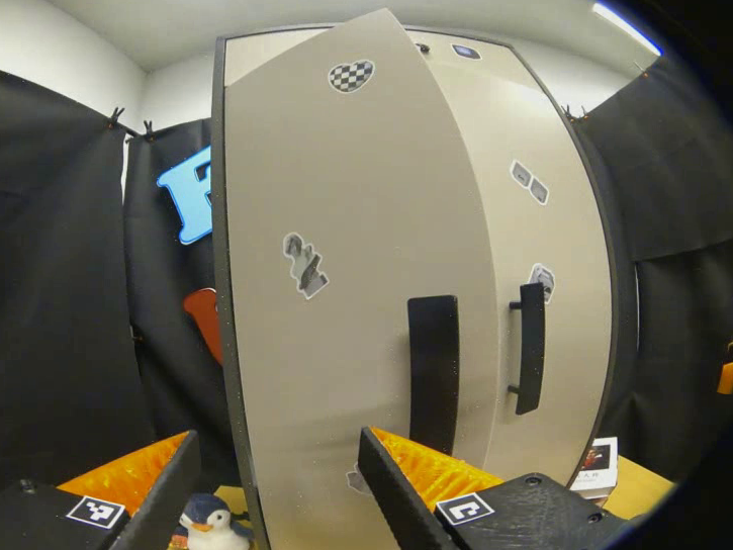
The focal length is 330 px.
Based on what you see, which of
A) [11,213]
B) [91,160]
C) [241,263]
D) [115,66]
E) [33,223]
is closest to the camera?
[241,263]

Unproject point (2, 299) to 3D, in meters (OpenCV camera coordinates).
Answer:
(-0.757, 0.048, 0.351)

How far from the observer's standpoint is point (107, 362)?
634 millimetres

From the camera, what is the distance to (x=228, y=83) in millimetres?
340

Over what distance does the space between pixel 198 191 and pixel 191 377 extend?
2.209ft

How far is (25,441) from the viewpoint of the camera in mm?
307

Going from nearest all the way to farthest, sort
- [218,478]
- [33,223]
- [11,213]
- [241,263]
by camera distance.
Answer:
[241,263], [11,213], [33,223], [218,478]

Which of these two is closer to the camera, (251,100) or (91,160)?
(251,100)

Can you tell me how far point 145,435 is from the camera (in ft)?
2.239

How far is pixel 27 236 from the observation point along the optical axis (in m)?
0.436

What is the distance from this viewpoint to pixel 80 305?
0.583 metres

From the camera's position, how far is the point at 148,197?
0.867 m

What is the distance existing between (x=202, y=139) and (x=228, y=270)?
2.981 feet

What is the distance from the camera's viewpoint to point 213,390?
837 millimetres

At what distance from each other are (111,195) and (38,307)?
0.493 m

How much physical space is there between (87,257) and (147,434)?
0.636 metres

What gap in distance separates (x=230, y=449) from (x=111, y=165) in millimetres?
1155

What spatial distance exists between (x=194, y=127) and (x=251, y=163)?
35.71 inches

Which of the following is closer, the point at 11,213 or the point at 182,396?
the point at 11,213

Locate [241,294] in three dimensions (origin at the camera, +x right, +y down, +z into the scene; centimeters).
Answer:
(-12.4, 2.2, 30.4)

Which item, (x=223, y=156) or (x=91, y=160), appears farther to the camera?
(x=91, y=160)

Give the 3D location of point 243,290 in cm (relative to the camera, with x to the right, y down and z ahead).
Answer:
(-12.2, 1.7, 30.4)

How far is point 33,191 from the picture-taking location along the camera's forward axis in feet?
1.473
